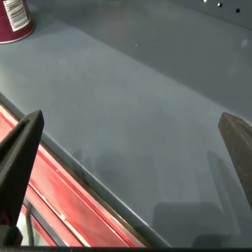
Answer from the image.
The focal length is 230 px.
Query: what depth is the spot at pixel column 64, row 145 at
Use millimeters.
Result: Approximately 191 mm.
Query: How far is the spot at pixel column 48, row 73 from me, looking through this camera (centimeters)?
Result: Approximately 25.1 cm.
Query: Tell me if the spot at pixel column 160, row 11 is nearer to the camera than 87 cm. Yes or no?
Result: Yes.
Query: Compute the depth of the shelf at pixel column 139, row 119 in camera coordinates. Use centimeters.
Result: Approximately 21.3 cm.
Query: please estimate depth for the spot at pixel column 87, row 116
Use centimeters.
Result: Approximately 21.3 cm.
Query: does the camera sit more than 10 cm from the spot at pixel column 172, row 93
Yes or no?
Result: Yes.
